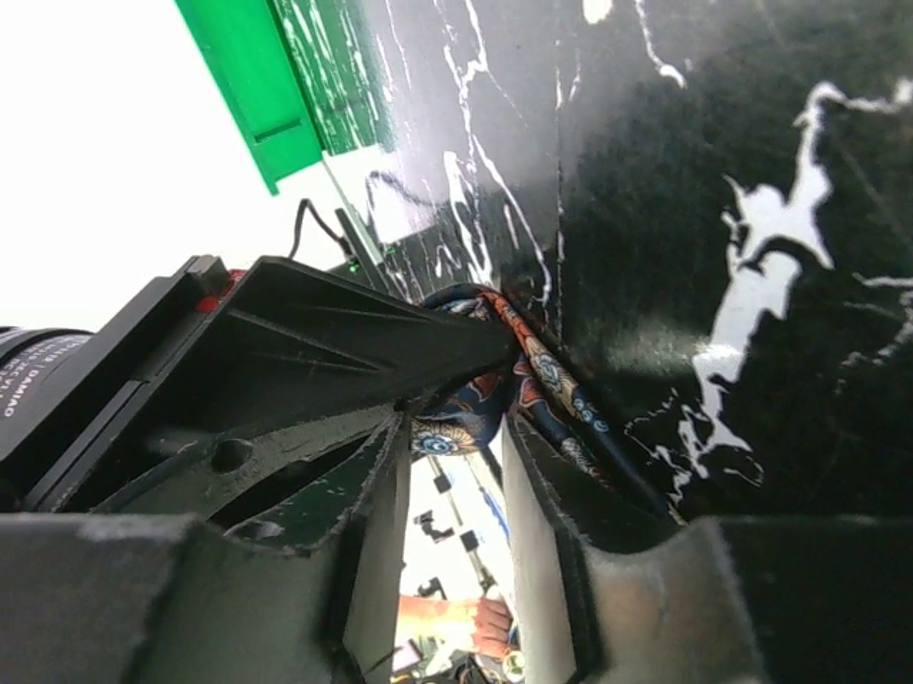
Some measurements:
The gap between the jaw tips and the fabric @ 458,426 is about 9 millimeters.
